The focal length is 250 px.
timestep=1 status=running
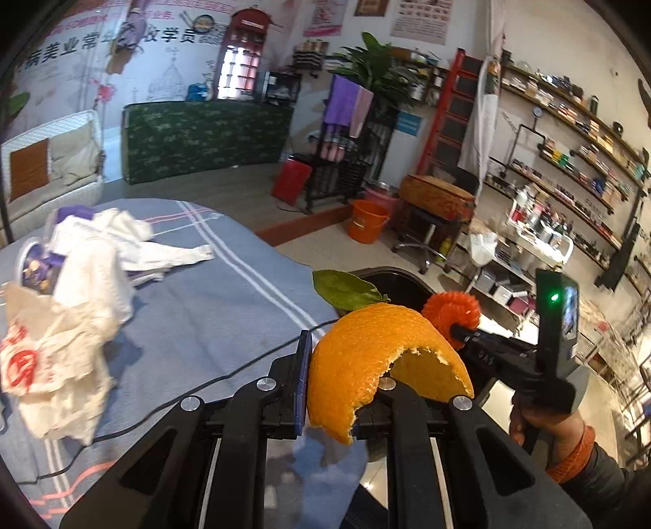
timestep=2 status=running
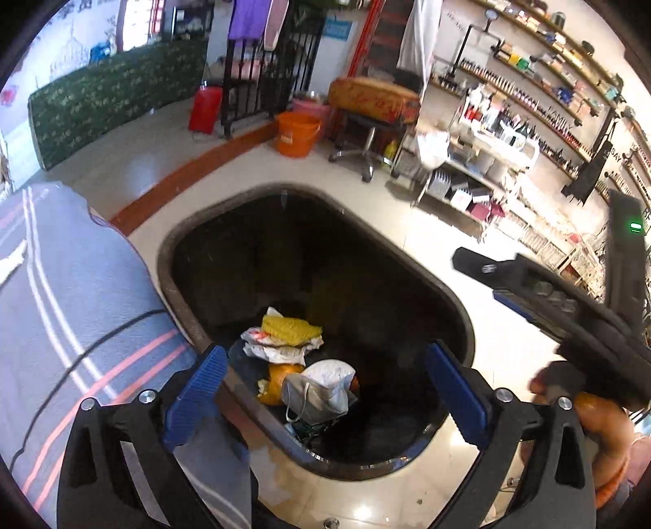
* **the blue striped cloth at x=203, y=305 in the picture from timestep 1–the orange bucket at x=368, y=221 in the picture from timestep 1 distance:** 1.63 m.
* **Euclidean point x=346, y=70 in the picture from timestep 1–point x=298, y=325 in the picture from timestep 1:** 2.37 m.
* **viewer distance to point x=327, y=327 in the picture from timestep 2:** 0.42 m.
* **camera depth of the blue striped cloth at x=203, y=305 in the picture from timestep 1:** 0.23 m.
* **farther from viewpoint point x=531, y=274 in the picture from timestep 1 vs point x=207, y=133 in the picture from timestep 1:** Point x=207, y=133 in the picture from timestep 1.
